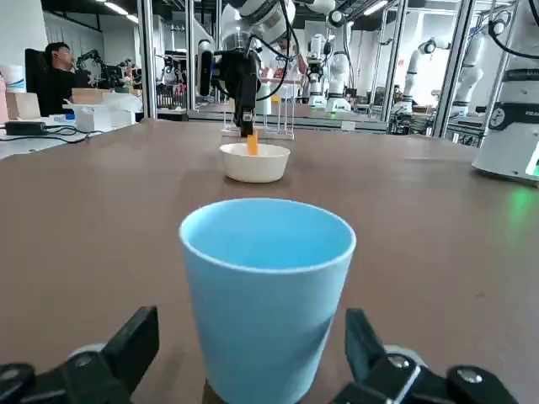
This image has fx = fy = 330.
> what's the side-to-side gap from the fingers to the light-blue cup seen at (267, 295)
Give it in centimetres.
The lateral move that lines the hand up with the light-blue cup seen at (267, 295) is 0.8 centimeters right.
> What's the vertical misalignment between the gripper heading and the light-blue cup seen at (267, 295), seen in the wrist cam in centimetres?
In end-effector coordinates, the vertical delta from the gripper's pointing axis to the light-blue cup seen at (267, 295) is 2.4 centimeters up.
